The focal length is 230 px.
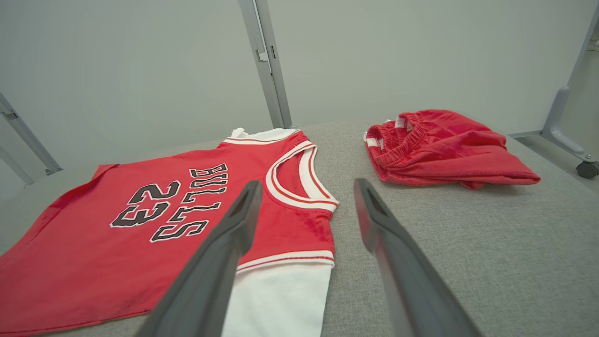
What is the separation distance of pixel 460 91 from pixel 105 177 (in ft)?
3.172

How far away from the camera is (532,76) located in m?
0.700

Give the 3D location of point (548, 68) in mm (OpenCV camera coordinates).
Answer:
(787, -312, 684)

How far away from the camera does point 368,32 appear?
0.649m

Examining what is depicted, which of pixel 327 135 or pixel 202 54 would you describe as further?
pixel 202 54

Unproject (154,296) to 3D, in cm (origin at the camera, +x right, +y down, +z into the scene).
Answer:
(-13.3, 11.8, 20.5)

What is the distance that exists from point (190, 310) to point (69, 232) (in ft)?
1.268

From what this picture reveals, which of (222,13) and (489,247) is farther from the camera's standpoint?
(222,13)

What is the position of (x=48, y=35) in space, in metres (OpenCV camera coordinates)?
(-0.765, -0.400, 0.645)

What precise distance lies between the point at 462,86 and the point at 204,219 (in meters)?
0.842

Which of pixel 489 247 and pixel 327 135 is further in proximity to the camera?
pixel 327 135

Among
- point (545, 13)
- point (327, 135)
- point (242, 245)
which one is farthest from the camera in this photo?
point (545, 13)

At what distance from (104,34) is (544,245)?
102.4cm

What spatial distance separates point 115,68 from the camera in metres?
0.700

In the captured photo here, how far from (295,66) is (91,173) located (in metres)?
0.584

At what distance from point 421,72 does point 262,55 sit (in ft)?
1.616

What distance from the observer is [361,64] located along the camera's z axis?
696mm

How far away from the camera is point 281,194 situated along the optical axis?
285mm

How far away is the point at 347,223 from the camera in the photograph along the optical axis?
243 mm

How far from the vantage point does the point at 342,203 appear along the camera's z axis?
0.267m

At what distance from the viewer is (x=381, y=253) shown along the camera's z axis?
0.074 m

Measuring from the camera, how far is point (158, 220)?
0.288 meters

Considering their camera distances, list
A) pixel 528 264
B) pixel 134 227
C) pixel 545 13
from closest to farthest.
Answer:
pixel 528 264 → pixel 134 227 → pixel 545 13
